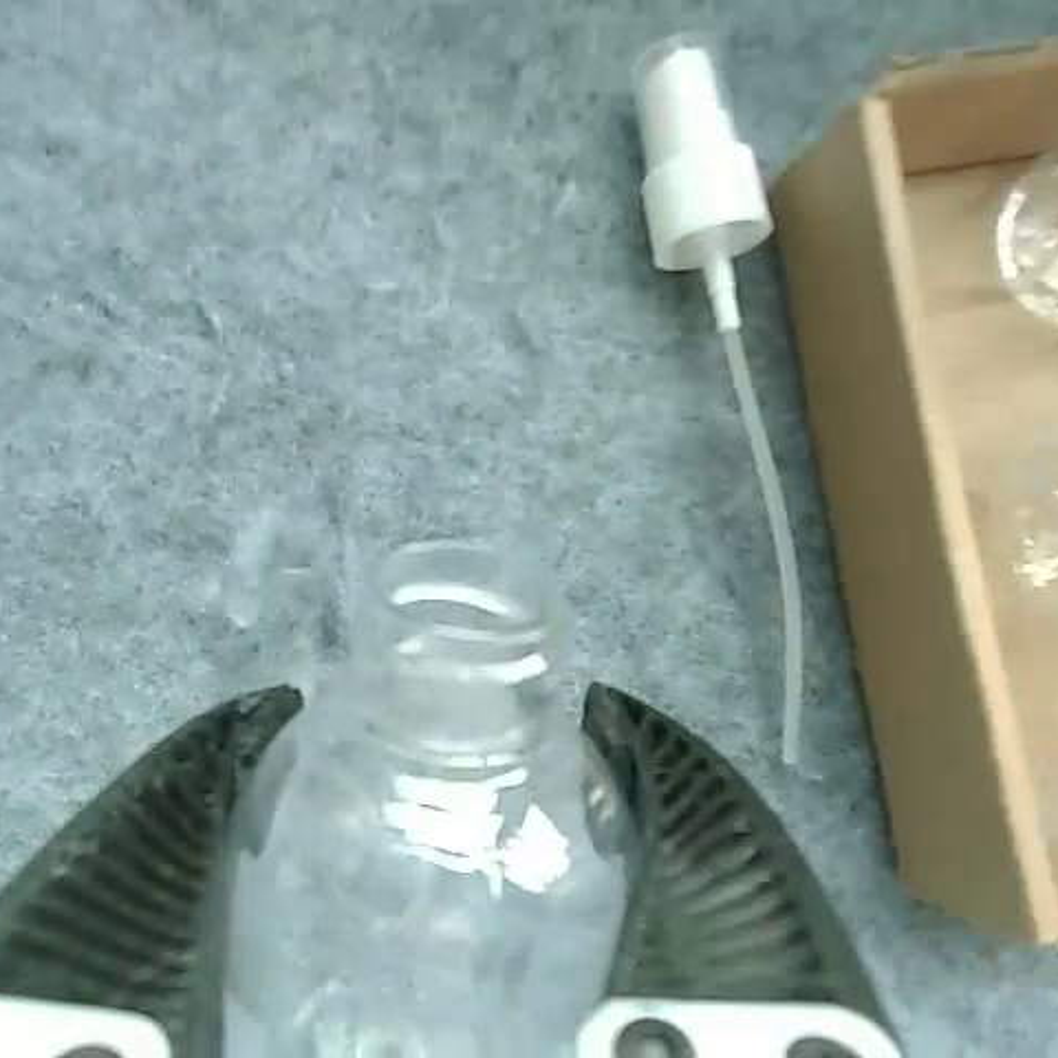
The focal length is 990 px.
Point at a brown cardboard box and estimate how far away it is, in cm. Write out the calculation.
Position in the image: (887, 281)
Opposite edges: (938, 60), (938, 902)
Size in pixels = 902 - 60 = 842 px
True size: about 15.7 cm
Depth = focal length * true size / size in pixels = 990 * 15.7 / 842 = 18.5 cm
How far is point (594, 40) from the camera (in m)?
0.214
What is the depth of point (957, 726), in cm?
17.9
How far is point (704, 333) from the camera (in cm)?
21.3
